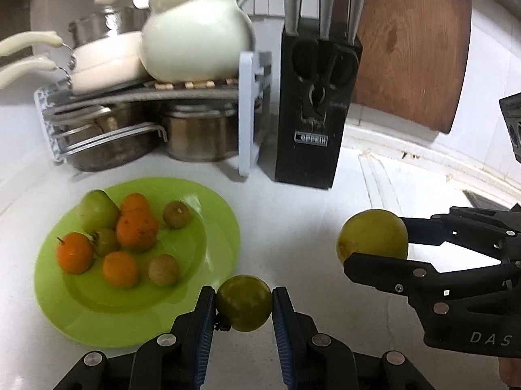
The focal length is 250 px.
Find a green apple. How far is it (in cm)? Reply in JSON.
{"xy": [99, 212], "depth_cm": 22.5}
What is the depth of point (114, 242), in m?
0.22
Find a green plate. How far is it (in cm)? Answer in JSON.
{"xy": [96, 314], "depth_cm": 17.4}
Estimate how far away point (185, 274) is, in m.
0.21
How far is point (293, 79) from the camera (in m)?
0.24
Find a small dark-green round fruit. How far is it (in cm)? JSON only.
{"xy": [245, 299], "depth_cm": 11.0}
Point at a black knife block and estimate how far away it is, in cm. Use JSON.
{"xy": [319, 70], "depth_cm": 21.6}
